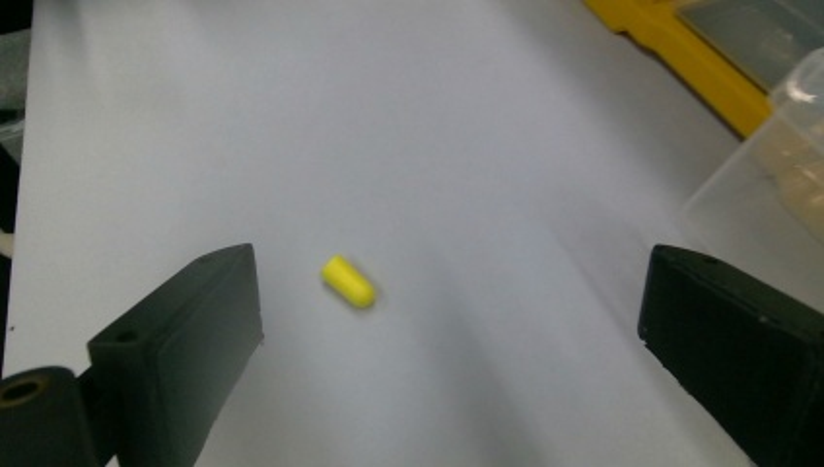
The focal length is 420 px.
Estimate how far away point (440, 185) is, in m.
0.21
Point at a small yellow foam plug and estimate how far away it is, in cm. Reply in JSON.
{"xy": [341, 277], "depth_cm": 17.9}
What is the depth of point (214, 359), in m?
0.07
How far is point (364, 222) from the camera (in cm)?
20.4
